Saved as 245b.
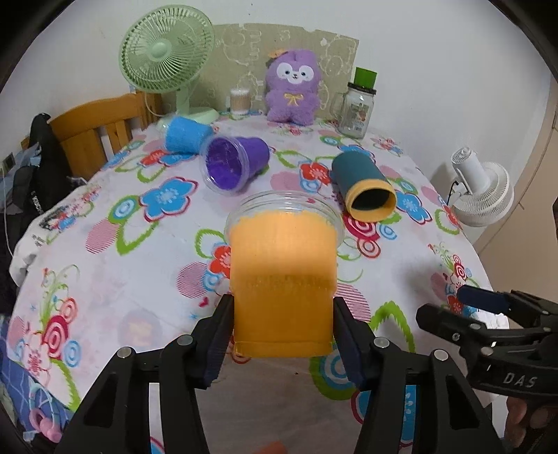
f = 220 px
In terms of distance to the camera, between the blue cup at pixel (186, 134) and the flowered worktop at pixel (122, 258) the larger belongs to the blue cup.
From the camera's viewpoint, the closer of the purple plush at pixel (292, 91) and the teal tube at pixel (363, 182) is the teal tube.
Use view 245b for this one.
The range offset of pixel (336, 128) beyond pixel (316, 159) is 151 millimeters.
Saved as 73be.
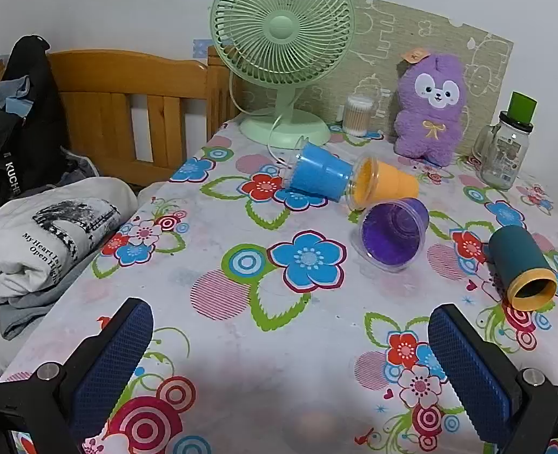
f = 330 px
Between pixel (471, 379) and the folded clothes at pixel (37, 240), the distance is 540 millimeters.
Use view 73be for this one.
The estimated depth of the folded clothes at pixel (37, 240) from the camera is 411 millimeters.
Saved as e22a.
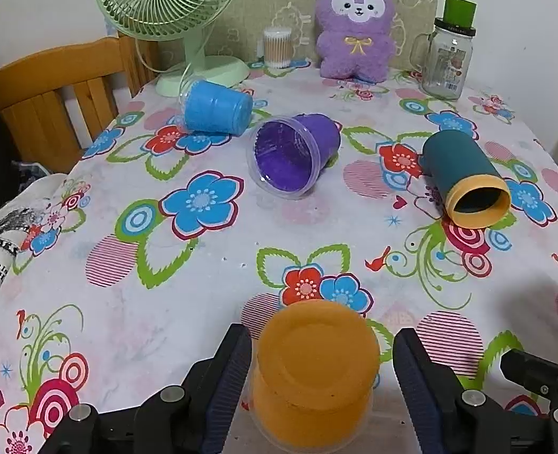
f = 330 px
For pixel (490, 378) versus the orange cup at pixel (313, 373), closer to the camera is the orange cup at pixel (313, 373).
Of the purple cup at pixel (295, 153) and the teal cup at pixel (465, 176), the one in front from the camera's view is the teal cup.
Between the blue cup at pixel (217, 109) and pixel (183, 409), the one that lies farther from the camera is the blue cup at pixel (217, 109).
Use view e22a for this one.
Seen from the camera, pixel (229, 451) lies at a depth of 165 millimeters.
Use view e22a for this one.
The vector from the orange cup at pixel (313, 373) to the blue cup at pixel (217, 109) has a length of 332 millimeters.
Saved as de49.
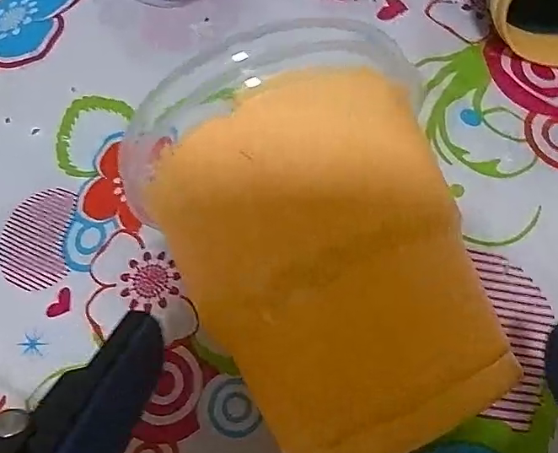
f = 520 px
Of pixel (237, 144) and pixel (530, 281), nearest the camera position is pixel (237, 144).
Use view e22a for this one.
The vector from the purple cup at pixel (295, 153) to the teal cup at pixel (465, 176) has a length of 173 millimeters.
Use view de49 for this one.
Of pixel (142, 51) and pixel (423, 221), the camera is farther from pixel (142, 51).
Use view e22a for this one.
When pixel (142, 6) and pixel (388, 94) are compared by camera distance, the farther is pixel (388, 94).
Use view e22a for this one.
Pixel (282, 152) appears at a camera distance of 341 millimeters.
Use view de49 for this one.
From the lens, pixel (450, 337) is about 90 millimeters away.
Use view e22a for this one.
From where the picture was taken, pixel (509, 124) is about 445 millimeters away.
